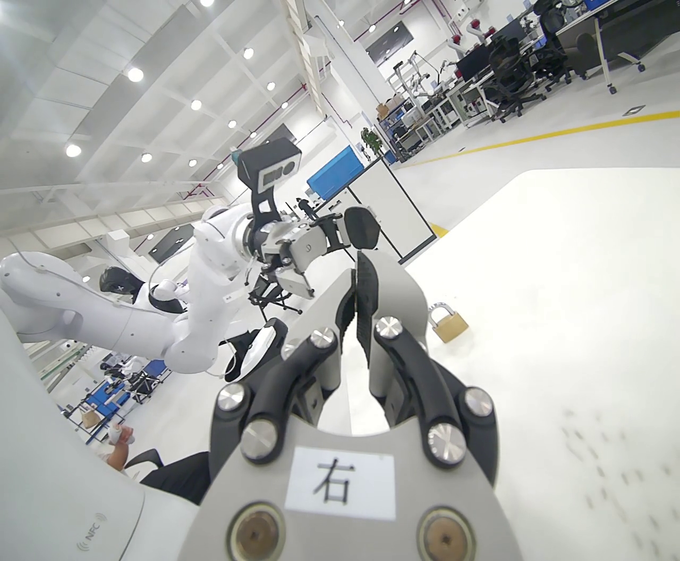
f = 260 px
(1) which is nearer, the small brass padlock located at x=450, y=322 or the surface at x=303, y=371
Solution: The surface at x=303, y=371
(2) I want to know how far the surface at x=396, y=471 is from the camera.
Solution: 6.2cm
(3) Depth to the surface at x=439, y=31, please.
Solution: 591.4cm
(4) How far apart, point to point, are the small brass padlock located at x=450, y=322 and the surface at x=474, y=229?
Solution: 28.8cm
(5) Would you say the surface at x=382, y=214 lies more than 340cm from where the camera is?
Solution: No
